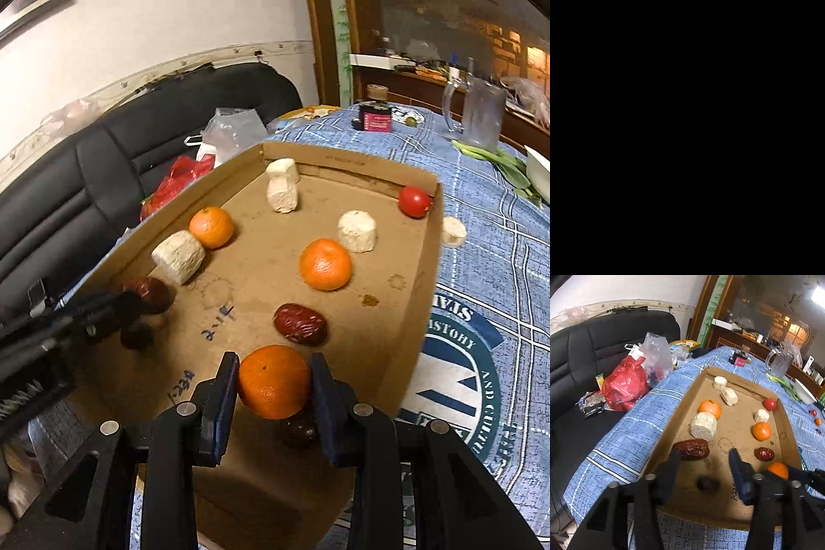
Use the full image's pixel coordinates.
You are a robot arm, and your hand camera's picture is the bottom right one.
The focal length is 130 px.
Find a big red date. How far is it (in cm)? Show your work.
Location: (692, 449)
Edge pixels: (689, 439), (692, 461)
Size in pixels = sqrt((692 - 689)^2 + (461 - 439)^2) = 22 px
True size ≈ 2.5 cm
Depth = focal length * true size / size in pixels = 130 * 2.5 / 22 = 14.8 cm
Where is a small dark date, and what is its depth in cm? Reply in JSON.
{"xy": [706, 483], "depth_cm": 13.5}
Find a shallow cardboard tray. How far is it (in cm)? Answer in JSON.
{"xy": [787, 431], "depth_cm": 22.5}
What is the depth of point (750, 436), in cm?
21.4
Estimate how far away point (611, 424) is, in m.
0.489
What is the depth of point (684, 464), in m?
0.147
